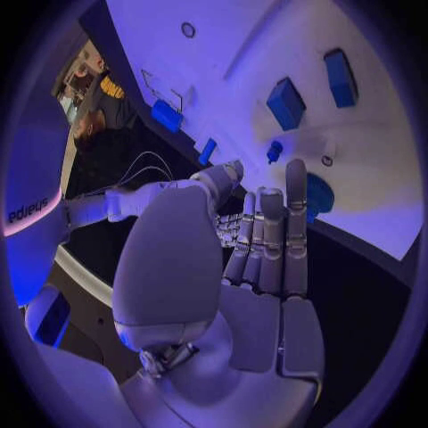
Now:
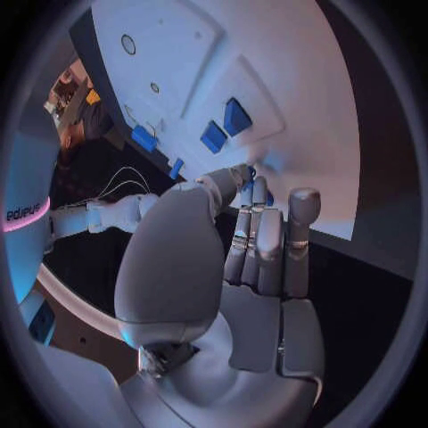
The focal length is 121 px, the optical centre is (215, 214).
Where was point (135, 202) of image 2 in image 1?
[156, 190]
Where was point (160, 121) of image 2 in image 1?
[189, 90]
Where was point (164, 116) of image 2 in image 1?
[196, 82]
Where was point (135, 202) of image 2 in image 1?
[157, 190]
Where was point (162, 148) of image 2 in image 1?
[189, 128]
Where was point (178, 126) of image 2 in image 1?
[217, 93]
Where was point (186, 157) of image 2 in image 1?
[222, 137]
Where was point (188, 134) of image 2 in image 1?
[231, 104]
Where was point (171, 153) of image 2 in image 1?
[201, 134]
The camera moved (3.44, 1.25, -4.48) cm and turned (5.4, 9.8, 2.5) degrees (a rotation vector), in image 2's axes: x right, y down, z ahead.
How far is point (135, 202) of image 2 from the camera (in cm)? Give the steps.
Match in image 1: (157, 190)
Lens distortion: too large to triangulate
Depth ≈ 36.4 cm
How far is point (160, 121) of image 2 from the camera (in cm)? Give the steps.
Match in image 1: (189, 90)
Lens distortion: too large to triangulate
Depth ≈ 16.4 cm
